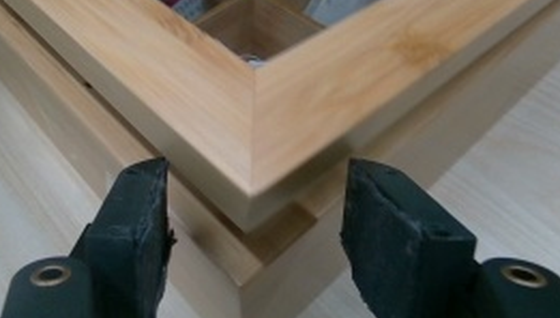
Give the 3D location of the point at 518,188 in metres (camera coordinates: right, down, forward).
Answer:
(0.101, 0.013, 0.216)

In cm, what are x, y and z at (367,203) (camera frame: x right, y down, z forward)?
(1.6, 0.8, 8.8)

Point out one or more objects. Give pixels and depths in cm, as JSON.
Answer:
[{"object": "tea box", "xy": [316, 119], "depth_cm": 9.4}, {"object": "lid", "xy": [192, 89], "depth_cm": 9.5}]

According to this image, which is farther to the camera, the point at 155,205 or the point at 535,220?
the point at 535,220

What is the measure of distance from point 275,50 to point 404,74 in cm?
8.0

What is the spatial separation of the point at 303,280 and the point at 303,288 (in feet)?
0.04

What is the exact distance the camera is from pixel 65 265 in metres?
0.06

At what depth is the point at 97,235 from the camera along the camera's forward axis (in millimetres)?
65

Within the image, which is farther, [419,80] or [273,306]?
[273,306]

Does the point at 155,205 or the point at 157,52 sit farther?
the point at 157,52

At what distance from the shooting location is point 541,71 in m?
0.24

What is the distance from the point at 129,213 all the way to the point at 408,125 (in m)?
0.07

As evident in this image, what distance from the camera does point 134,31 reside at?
0.11 meters

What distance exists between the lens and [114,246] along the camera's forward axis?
0.213ft

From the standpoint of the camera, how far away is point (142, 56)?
0.330 ft

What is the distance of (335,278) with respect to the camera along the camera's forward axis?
18.2 centimetres

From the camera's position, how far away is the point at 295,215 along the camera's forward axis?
0.10m
